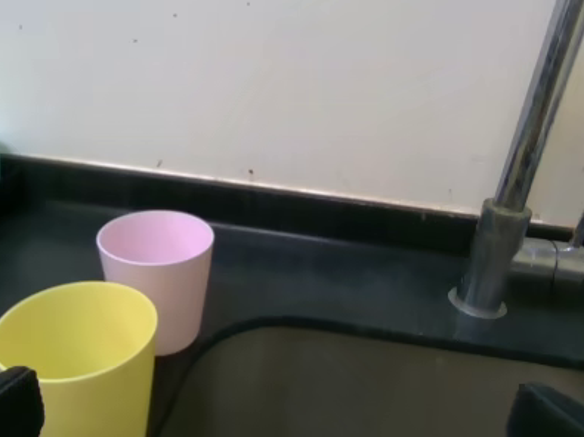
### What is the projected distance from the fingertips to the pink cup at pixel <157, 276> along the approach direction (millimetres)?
175 mm

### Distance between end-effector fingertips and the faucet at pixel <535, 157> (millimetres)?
323 mm

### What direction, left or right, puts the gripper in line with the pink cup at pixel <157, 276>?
left

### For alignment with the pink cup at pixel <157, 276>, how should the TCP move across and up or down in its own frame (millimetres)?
left 79 mm and down 90 mm

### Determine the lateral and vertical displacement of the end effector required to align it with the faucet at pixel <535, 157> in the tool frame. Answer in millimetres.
right 180 mm and down 42 mm

